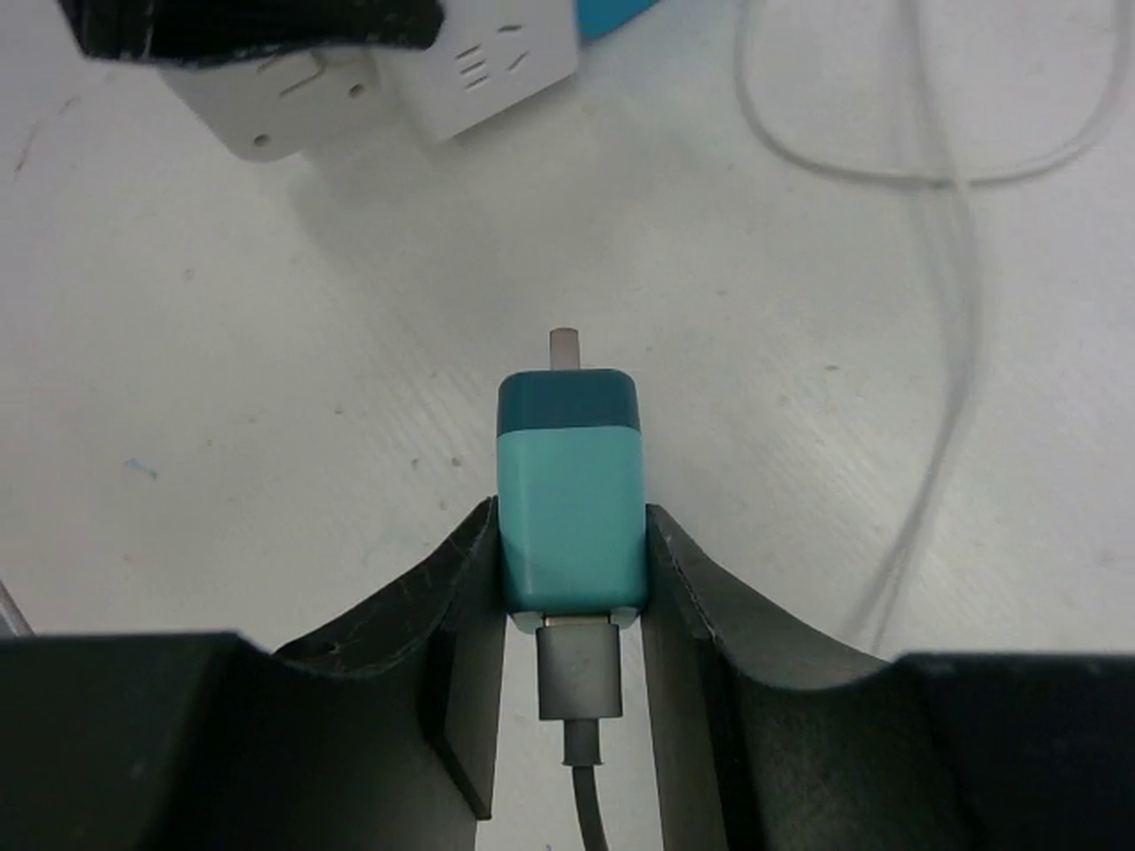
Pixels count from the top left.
If y increases upward from the bottom of the image, is the y of the teal plug minus the y of the socket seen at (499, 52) negative or positive? Answer: Negative
If the camera were focused on the teal plug, would switching to the socket mean focusing farther away? Answer: Yes
Reading the image from its top edge downward, does the socket come after the teal plug? Answer: No
